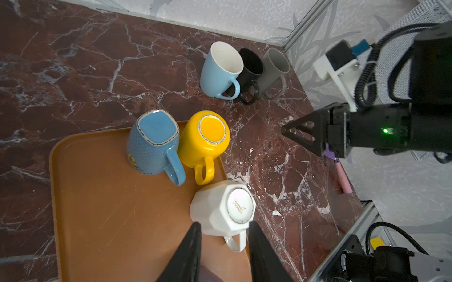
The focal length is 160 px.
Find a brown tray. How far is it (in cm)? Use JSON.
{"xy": [123, 221], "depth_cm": 24.8}
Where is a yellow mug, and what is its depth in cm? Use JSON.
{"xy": [204, 135], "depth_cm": 25.6}
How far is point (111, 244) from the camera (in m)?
0.233
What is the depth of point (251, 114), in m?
0.478
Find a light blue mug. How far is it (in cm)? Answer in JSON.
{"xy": [153, 142], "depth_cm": 20.9}
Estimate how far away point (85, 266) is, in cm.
21.3
